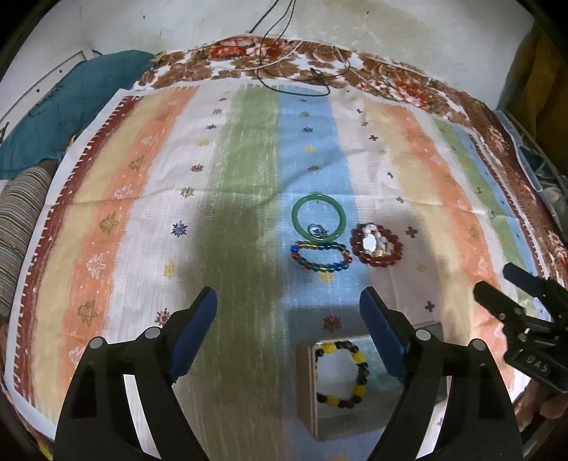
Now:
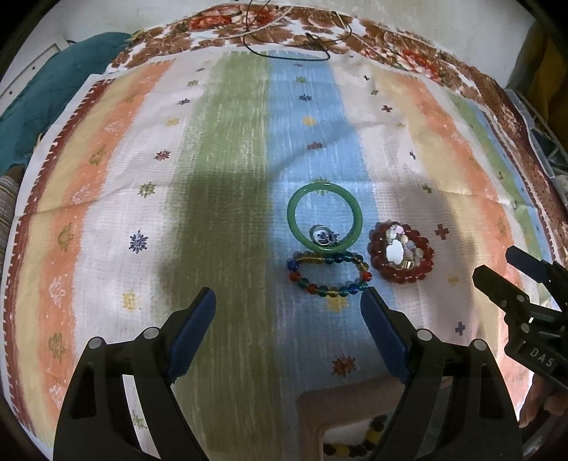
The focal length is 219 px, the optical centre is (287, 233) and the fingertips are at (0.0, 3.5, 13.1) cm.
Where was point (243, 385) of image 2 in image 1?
[256, 334]
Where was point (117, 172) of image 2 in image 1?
[158, 177]
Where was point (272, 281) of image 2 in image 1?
[280, 259]
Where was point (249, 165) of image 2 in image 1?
[264, 180]
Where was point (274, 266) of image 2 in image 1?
[282, 249]
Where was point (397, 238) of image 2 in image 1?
[371, 233]
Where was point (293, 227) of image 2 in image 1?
[296, 224]
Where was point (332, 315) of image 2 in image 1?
[322, 285]
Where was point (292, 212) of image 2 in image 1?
[295, 214]
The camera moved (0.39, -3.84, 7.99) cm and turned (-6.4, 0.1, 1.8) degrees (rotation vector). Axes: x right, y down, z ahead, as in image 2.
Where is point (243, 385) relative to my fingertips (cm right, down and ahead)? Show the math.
Match in image 1: (256, 334)
Lens distortion: too large to triangulate
Estimated depth ≈ 13.9 cm
Right of the camera ≈ -3.5 cm
Down from the camera ≈ 12.0 cm
Offset = (right, down, depth) − fingertips = (-3.5, 12.0, 13.9) − (0.0, 3.5, 13.1) = (-3.5, 8.5, 0.8) cm
Between the fingers? no
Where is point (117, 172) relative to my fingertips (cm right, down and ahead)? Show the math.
Match in image 1: (158, 177)
Lens distortion: too large to triangulate
Estimated depth ≈ 20.6 cm
Right of the camera ≈ -21.5 cm
Down from the camera ≈ -7.8 cm
Offset = (right, down, depth) − fingertips = (-21.5, -7.8, 20.6) − (0.0, 3.5, 13.1) = (-21.5, -11.3, 7.5) cm
Between the fingers? no
